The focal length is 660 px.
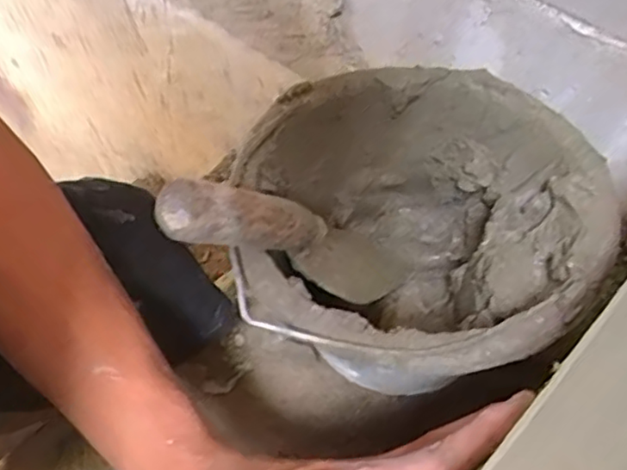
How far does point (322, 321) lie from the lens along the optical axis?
0.39 metres

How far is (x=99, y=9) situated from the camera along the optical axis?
3.398 ft

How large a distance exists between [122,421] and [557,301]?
248mm

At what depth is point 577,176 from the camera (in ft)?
1.44

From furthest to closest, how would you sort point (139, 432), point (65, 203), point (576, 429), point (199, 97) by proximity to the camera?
point (199, 97), point (65, 203), point (139, 432), point (576, 429)

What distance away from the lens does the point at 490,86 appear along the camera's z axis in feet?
1.65

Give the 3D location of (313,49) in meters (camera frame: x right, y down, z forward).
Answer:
(0.000, -0.209, 0.739)

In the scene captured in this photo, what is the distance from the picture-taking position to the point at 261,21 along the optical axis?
30.49 inches

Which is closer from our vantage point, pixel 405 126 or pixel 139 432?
pixel 139 432

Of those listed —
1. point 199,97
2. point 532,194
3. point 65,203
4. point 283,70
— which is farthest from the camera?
point 199,97

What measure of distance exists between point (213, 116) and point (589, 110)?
59.4 centimetres

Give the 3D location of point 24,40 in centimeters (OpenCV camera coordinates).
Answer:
(-59.7, -40.1, 134.7)

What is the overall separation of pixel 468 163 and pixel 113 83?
0.86 m

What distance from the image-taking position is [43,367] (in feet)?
1.10

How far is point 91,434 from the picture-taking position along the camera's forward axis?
0.33 metres

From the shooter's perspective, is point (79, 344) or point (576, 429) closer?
point (576, 429)

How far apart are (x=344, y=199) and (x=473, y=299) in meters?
0.15

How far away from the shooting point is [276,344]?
0.55m

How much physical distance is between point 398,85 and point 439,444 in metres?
0.30

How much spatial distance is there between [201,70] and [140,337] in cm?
66.5

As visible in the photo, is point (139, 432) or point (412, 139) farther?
point (412, 139)

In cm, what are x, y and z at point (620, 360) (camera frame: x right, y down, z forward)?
(13.5, 5.5, 29.0)

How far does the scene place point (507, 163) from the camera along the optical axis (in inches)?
20.01
